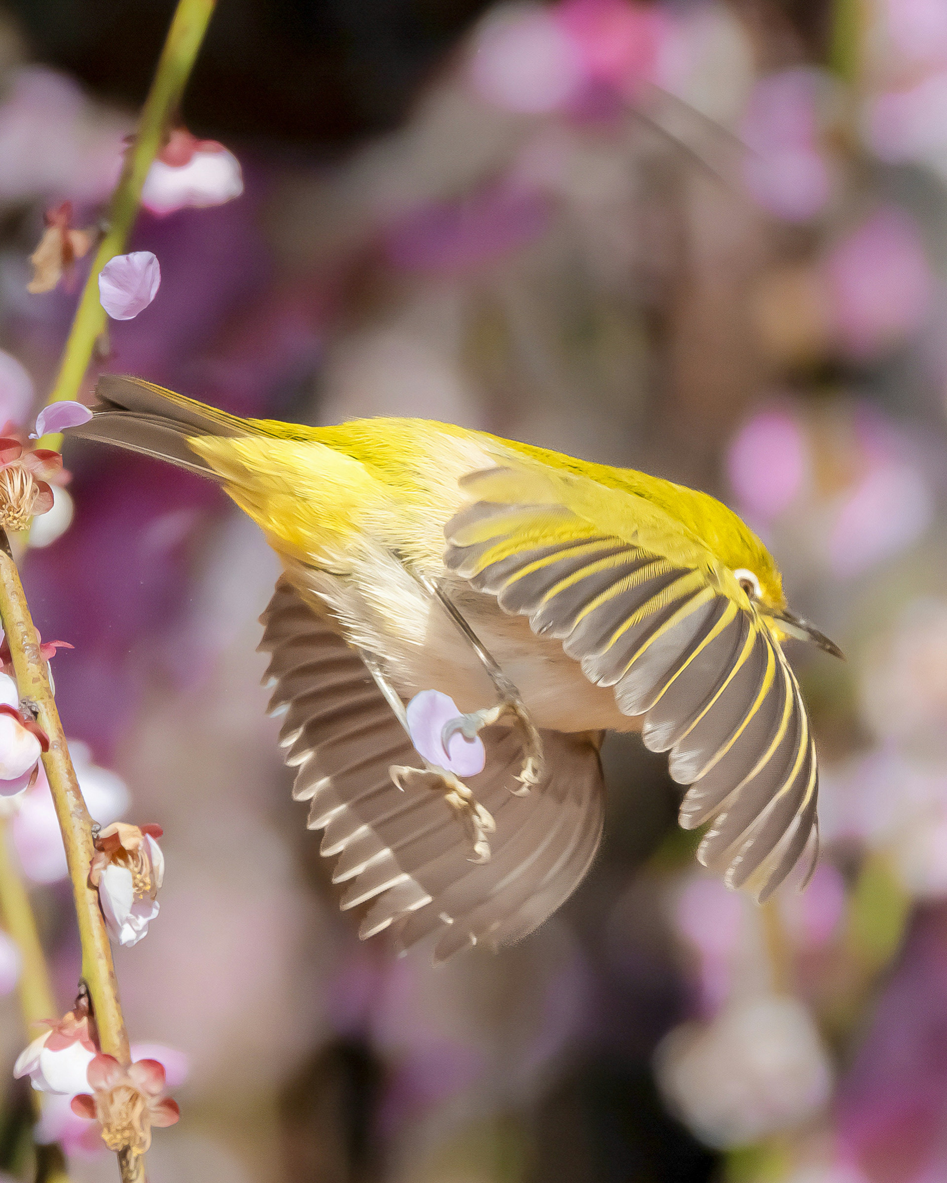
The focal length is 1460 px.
Q1. What's the range from the camera to the plum blossom @ <746, 1071>? Round it.
A1. Somewhere near 9 inches.

Q2. Which is farther away in this picture, the yellow bird or point <234, 592>?
A2. Point <234, 592> is further.

Q3. What's the range from the camera to point <602, 357>? Round it.
A3. It's 9 inches away.

Q4. please estimate depth for point <809, 150>
Round it.
A4. I'd say 10 inches.

Q5. Determine the distance from the plum blossom @ <746, 1071> to the yellow bird @ <509, 654>. Round it.
A5. roughly 4 inches

